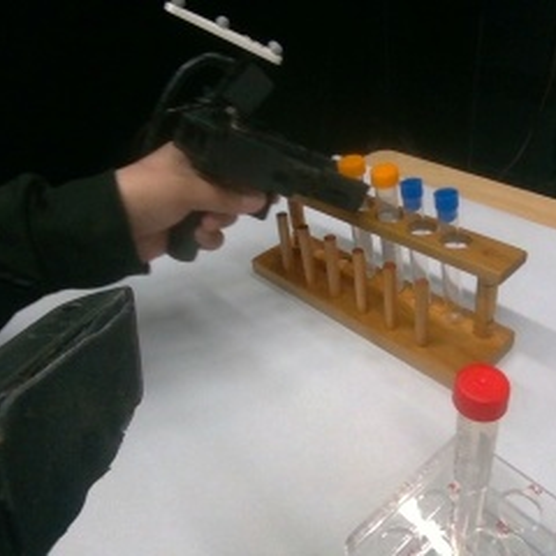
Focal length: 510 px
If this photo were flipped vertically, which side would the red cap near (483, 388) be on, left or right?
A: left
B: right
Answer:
B
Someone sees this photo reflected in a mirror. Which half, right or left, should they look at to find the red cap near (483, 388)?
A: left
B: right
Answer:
A
